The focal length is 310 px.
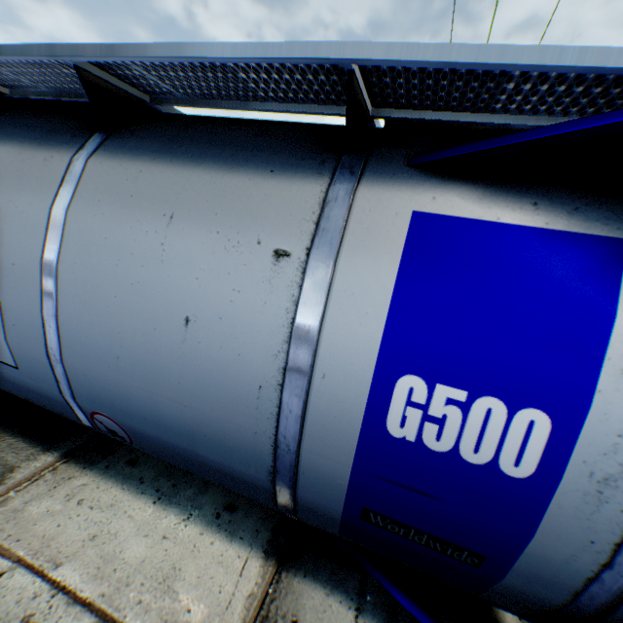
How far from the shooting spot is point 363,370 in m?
1.35

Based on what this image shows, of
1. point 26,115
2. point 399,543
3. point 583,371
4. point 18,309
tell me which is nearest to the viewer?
point 583,371

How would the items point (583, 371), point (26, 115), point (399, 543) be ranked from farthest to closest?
point (26, 115) > point (399, 543) > point (583, 371)

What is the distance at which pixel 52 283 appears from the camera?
1864 millimetres

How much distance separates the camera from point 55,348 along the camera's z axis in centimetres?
198

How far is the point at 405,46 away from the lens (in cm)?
118

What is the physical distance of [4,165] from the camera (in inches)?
79.5

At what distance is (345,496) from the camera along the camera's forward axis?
1.57 meters

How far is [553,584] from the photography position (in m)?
1.33

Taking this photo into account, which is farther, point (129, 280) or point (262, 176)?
point (129, 280)

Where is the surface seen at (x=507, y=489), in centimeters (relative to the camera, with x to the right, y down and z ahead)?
(79, 71, 125)

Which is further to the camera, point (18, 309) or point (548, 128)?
point (18, 309)

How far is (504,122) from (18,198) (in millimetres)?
2835

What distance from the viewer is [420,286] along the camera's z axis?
4.17 feet

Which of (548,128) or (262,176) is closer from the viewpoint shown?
(548,128)

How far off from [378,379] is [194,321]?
95 centimetres

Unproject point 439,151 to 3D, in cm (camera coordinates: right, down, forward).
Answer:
(57, -72, 140)

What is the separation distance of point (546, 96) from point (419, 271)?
968 millimetres

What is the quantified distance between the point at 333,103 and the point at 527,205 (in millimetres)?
1208

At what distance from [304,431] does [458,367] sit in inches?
30.1

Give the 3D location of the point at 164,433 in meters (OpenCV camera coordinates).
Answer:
(-0.90, 0.75, 1.91)

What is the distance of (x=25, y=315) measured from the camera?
6.54 feet

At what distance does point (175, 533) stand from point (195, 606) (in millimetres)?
510
